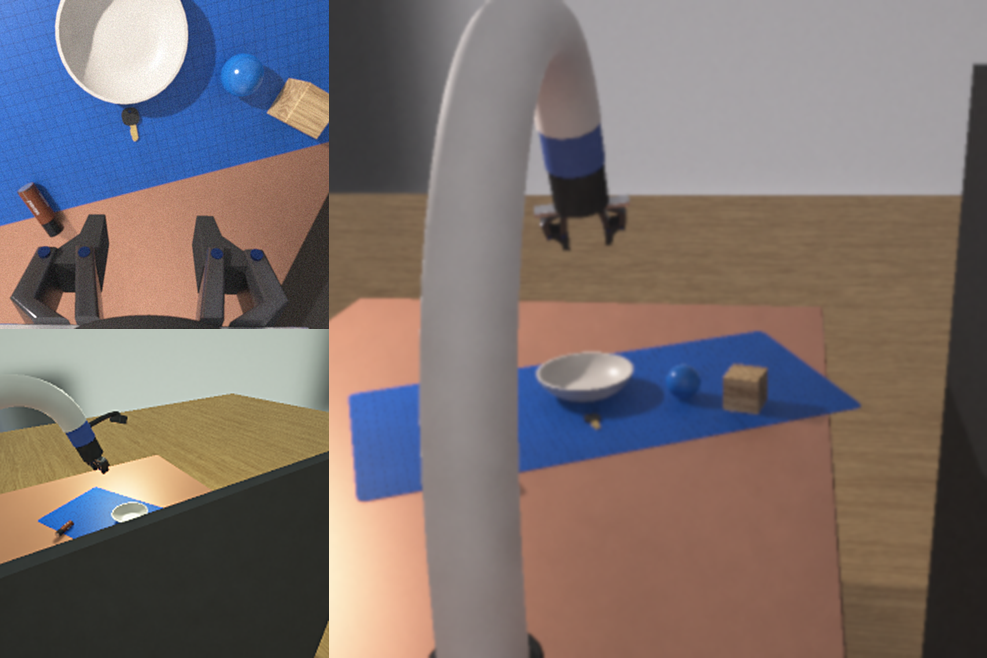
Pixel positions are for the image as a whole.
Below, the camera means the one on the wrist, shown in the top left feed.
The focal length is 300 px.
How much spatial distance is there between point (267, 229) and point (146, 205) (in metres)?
0.17

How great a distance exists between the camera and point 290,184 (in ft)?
1.31

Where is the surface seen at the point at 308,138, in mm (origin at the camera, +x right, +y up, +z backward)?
(178, 32, -375)

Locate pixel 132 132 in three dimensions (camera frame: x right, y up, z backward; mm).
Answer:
(-38, 37, -342)

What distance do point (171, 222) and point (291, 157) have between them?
0.573 ft

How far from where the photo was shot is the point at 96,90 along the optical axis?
0.30m

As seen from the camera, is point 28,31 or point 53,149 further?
point 53,149

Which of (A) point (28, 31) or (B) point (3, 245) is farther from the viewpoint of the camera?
(B) point (3, 245)

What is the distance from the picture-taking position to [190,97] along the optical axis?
338 millimetres

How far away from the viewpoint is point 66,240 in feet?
1.28

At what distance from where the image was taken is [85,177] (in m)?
0.36

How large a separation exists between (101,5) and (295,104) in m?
0.22

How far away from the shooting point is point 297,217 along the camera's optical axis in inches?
16.53

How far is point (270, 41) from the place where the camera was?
32.5cm

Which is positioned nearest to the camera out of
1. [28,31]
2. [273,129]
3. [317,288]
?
[28,31]

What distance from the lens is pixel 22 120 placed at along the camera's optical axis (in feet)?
1.06

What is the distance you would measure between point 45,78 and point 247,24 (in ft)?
0.72
